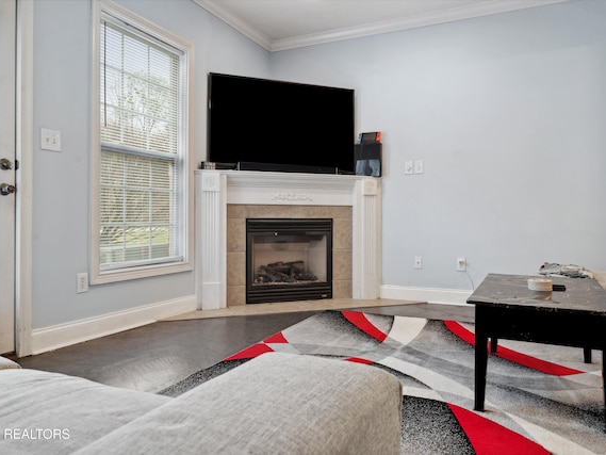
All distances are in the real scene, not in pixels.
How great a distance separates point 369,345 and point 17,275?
207cm

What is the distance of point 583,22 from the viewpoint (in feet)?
11.2

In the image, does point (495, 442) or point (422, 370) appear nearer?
point (495, 442)

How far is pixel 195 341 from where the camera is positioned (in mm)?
2745

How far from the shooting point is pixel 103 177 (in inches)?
115

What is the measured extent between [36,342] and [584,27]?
462cm

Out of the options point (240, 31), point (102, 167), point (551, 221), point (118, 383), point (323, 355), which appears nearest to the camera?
point (118, 383)

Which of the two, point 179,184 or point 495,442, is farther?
point 179,184

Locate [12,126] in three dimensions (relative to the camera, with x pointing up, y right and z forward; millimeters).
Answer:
(565, -1621, 2387)

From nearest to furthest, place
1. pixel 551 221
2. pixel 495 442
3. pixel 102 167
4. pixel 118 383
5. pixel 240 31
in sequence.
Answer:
pixel 495 442 → pixel 118 383 → pixel 102 167 → pixel 551 221 → pixel 240 31

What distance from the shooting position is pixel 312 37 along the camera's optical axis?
14.6 ft

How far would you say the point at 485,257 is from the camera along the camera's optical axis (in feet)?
12.3

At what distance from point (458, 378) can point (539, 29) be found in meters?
3.15

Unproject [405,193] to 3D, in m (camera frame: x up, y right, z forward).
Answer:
(0.33, 1.00, 4.06)

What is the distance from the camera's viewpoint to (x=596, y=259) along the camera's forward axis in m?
3.37

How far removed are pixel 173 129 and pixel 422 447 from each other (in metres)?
3.01

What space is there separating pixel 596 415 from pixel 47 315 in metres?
2.85

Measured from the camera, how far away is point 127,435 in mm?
507

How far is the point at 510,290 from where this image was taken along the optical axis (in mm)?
1903

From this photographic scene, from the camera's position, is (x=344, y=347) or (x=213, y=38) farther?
(x=213, y=38)

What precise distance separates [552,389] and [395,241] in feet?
7.53

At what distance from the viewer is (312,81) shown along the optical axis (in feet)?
14.7

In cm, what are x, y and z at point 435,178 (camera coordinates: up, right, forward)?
(46, 125, 393)
